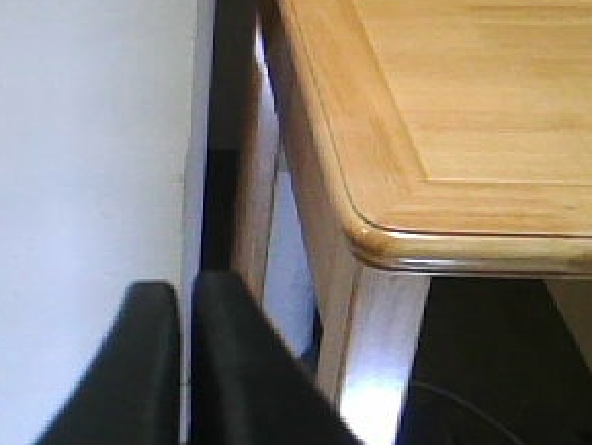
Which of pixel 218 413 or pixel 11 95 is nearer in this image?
pixel 218 413

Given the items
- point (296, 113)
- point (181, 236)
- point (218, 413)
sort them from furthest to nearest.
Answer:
point (181, 236) → point (296, 113) → point (218, 413)

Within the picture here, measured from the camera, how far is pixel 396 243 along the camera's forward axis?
0.481 m

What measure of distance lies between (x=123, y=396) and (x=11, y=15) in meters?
0.647

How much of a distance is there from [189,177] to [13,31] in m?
0.183

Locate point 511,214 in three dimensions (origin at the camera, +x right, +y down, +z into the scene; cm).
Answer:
(9.6, -0.5, 47.7)

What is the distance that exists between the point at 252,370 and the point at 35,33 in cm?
64.8

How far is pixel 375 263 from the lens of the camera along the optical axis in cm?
48.9

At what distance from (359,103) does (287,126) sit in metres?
0.087

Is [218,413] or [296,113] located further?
[296,113]

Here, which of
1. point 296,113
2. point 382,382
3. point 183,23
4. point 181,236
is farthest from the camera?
point 181,236

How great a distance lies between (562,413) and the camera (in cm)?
132.8

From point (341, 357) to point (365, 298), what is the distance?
0.046 meters

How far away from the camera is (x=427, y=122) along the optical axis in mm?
560

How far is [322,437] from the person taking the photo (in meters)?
0.087

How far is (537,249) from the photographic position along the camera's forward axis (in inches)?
18.62

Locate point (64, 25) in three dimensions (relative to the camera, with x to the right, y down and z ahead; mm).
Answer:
(-164, -139, 701)

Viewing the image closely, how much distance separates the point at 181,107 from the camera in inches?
29.71

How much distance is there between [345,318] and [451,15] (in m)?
0.238

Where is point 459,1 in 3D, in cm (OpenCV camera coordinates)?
(11.0, -14.9, 68.6)

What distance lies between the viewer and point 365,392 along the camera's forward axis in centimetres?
56.3

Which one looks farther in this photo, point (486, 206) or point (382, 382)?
point (382, 382)

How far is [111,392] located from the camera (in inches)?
3.62
